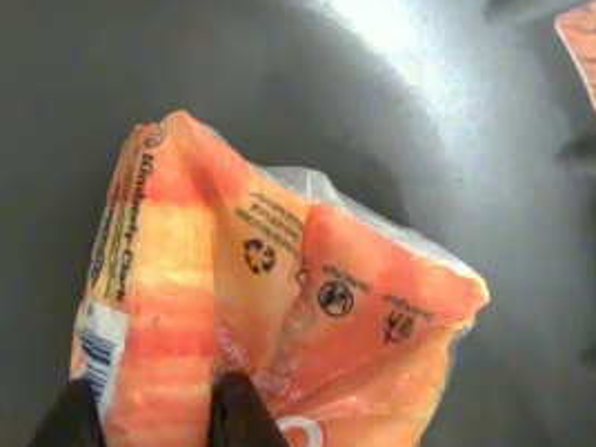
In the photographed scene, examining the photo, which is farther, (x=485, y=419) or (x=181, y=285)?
(x=485, y=419)

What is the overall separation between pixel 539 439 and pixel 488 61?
5.8 centimetres

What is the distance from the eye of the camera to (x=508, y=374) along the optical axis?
122mm

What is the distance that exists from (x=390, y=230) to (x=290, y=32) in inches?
1.34

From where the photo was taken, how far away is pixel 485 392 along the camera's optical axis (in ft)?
0.399

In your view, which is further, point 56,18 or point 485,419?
point 485,419

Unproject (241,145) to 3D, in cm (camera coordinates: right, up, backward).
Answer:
(-0.9, 1.2, -11.0)

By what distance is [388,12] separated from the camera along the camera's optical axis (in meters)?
0.114

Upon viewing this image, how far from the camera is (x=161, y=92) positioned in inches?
4.21

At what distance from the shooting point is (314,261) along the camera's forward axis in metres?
0.091

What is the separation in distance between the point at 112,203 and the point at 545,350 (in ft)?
0.238

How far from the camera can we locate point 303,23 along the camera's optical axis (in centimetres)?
11.2

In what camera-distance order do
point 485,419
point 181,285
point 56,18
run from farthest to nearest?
point 485,419 > point 56,18 > point 181,285

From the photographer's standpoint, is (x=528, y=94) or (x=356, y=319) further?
(x=528, y=94)

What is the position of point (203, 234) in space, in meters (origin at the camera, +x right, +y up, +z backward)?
(-0.011, -0.001, -0.084)

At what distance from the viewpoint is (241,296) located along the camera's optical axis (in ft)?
0.288

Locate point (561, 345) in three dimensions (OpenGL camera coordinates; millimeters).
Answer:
(39, -18, -121)

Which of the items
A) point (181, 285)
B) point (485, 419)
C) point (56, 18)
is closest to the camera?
point (181, 285)

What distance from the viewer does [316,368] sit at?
0.094 metres

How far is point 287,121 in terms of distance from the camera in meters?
0.113

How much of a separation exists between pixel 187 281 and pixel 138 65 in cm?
4.1

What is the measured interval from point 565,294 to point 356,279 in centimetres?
4.3

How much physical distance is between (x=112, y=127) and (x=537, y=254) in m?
0.068
